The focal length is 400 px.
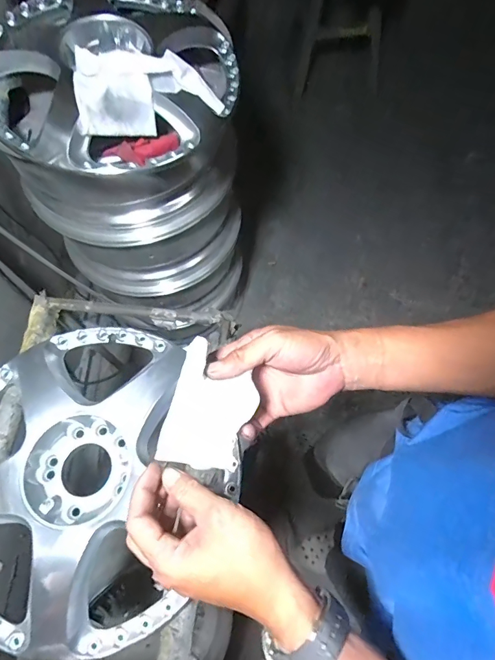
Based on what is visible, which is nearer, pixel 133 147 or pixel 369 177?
pixel 133 147

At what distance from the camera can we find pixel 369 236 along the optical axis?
60.83 inches

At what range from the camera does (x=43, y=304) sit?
66.3 cm

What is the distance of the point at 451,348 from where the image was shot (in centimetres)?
36.4

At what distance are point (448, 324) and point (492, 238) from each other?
4.368 ft

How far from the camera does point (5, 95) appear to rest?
2.465 feet

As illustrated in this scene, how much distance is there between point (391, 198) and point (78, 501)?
1.487 metres

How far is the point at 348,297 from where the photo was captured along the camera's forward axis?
139.6 centimetres

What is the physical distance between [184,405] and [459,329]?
0.256 metres

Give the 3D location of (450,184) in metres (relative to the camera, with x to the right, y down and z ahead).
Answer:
(0.734, -0.526, 1.445)

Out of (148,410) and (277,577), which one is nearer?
(277,577)

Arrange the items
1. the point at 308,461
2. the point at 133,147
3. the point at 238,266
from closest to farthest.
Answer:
the point at 133,147, the point at 308,461, the point at 238,266

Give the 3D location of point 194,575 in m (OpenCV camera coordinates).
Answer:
(-0.037, 0.172, 0.281)

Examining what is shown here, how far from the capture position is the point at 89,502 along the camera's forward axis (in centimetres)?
54.1

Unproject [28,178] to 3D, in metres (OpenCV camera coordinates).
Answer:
(-0.396, -0.274, 0.723)

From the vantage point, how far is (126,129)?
1.951ft

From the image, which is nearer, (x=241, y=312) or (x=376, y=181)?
(x=241, y=312)

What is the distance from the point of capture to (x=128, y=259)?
952 mm

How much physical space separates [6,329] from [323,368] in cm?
73.1

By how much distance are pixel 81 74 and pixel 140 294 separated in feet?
1.783

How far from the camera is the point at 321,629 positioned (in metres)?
0.269

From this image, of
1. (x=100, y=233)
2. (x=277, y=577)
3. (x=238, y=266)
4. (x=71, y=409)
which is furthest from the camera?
(x=238, y=266)

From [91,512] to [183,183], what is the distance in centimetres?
58.4
